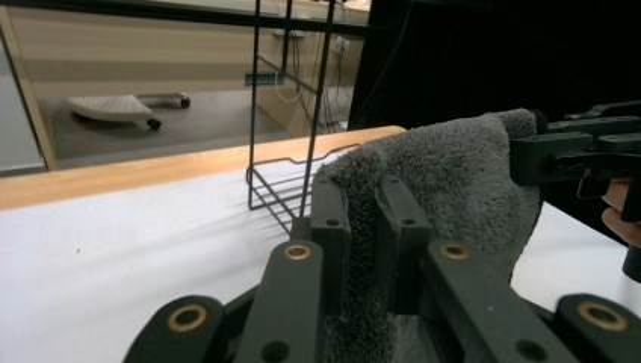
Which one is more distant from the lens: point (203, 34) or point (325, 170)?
point (203, 34)
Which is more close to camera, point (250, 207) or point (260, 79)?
point (250, 207)
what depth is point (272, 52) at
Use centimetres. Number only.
153.8
